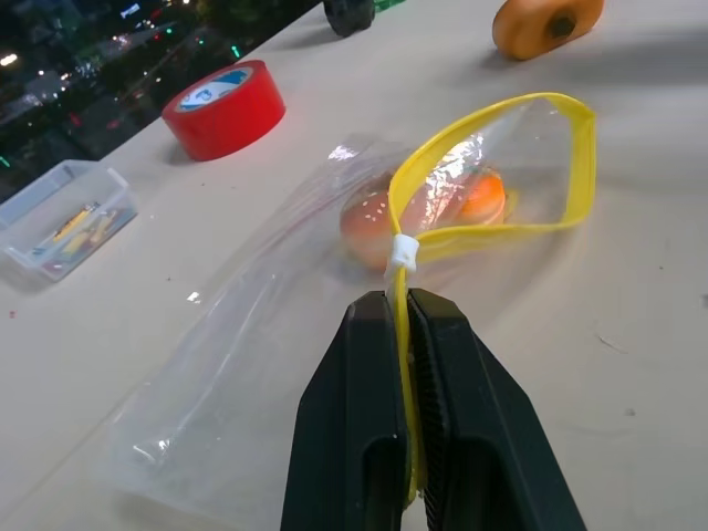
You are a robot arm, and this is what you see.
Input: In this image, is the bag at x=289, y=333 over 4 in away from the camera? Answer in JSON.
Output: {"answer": true}
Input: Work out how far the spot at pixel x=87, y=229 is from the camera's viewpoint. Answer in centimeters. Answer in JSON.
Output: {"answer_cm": 34.6}
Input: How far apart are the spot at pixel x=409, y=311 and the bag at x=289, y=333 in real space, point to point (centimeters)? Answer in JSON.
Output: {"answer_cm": 11.6}
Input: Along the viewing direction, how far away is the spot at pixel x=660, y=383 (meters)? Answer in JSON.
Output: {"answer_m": 0.127}
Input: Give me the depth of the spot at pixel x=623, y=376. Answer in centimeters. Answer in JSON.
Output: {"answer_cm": 13.2}
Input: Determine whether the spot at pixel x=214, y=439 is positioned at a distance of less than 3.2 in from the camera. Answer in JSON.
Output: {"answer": false}
